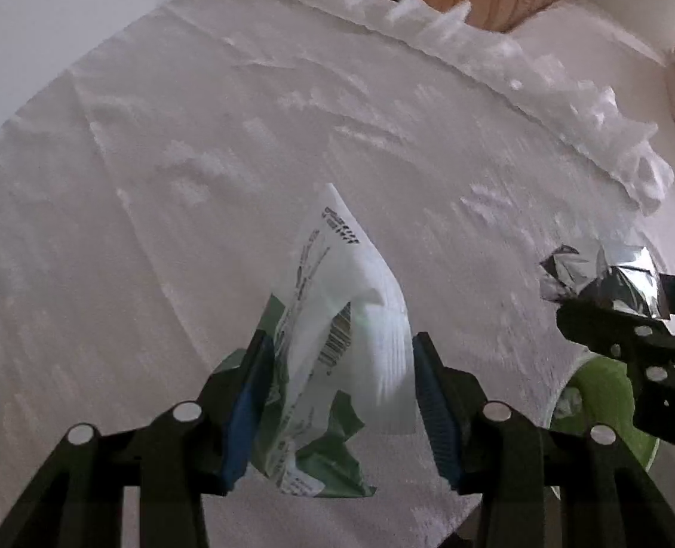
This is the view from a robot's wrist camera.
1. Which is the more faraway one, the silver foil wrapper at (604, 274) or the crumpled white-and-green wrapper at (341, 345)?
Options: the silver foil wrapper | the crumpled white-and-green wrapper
the silver foil wrapper
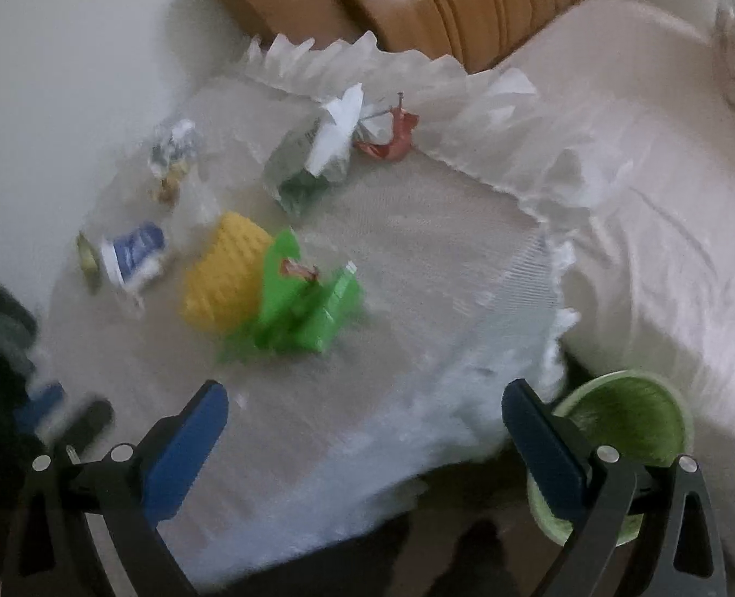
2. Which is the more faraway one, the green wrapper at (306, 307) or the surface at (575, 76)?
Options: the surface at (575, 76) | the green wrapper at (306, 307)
the surface at (575, 76)
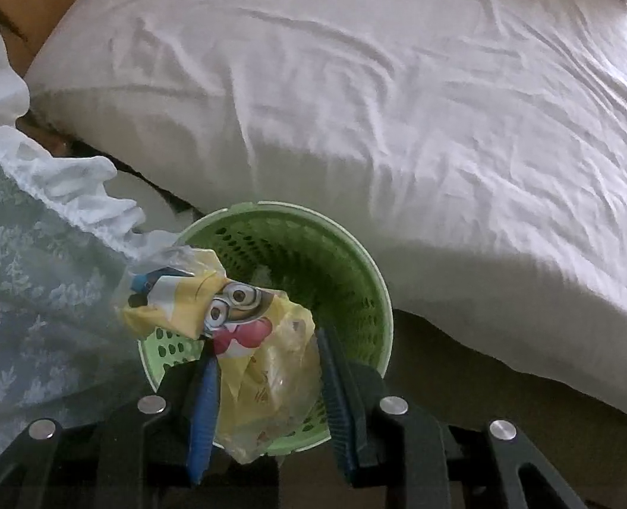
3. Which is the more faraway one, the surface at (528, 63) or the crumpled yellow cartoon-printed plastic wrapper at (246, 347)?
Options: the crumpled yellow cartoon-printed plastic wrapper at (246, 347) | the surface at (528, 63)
the surface at (528, 63)
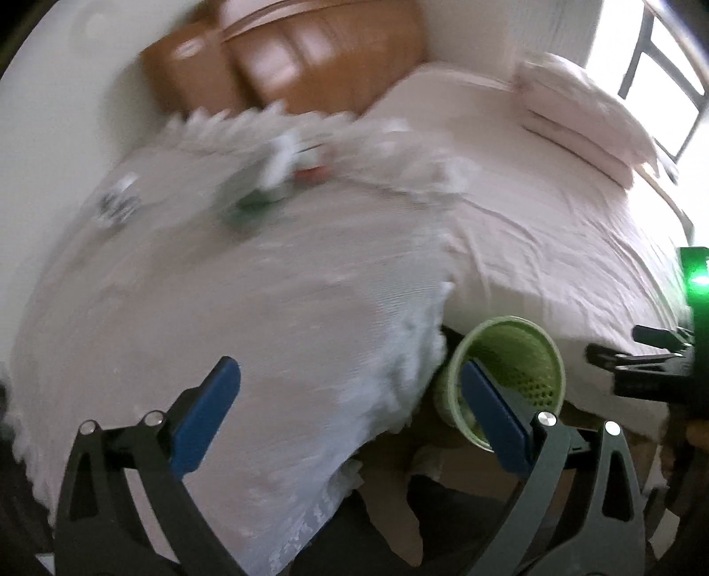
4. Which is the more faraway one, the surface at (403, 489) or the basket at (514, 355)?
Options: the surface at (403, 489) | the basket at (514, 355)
the surface at (403, 489)
